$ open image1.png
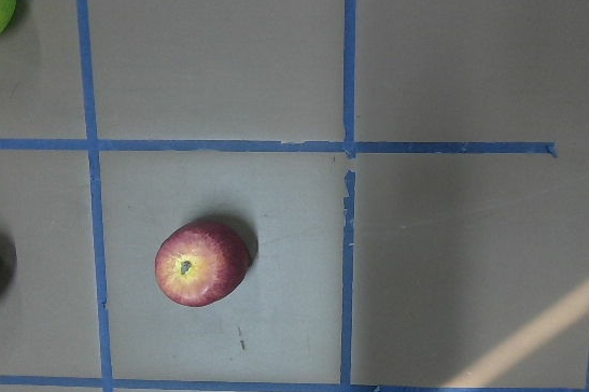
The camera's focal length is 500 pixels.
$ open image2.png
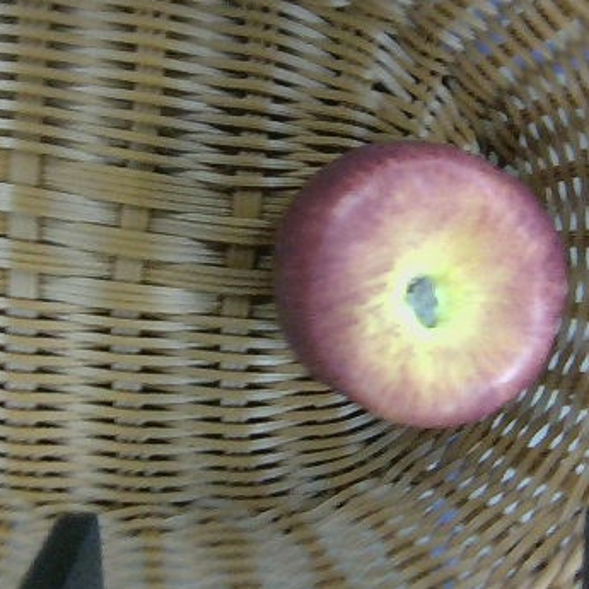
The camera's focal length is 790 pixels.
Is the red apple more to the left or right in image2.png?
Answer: Right.
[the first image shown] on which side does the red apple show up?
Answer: Left.
